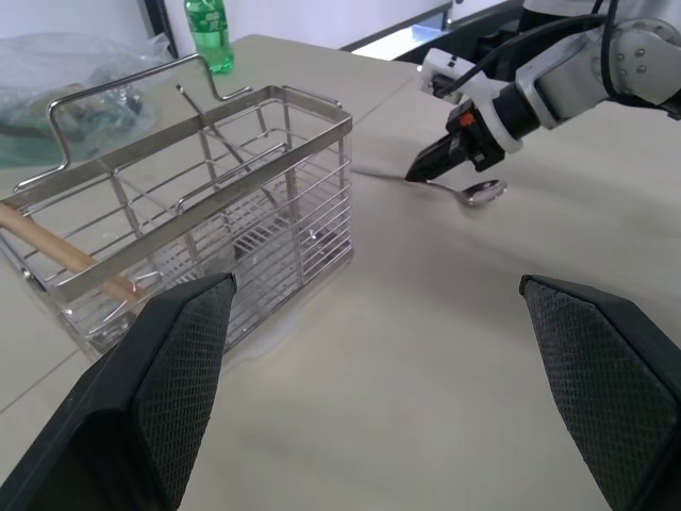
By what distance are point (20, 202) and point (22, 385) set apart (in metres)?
0.151

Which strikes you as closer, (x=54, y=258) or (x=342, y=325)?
(x=54, y=258)

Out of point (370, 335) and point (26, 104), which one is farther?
point (26, 104)

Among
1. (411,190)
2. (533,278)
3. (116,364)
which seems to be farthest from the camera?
(411,190)

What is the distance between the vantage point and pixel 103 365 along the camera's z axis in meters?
0.064

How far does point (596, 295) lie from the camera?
7.9cm

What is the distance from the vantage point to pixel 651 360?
6.2cm

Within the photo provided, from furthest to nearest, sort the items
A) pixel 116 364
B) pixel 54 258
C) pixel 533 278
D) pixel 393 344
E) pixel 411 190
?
pixel 411 190 → pixel 393 344 → pixel 54 258 → pixel 533 278 → pixel 116 364

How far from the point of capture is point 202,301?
81 mm

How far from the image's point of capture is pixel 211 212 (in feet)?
0.729

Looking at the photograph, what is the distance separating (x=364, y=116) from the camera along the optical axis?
0.563 meters

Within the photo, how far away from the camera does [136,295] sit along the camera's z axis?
241 mm

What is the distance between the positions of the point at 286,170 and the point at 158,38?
1.782 feet

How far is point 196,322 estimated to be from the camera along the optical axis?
0.078 m

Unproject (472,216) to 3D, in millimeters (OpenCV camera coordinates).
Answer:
(128, -39, 405)

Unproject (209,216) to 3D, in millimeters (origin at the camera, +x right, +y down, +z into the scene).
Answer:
(-69, -21, 222)

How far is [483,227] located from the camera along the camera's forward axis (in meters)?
0.392

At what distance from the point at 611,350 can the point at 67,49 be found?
695mm

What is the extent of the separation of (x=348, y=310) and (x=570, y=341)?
0.252 metres

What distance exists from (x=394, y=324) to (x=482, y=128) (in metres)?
0.186

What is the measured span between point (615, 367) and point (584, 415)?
14 millimetres

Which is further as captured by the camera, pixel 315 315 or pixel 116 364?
pixel 315 315

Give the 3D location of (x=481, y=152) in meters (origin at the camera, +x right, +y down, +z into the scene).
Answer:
(0.127, -0.093, 0.377)
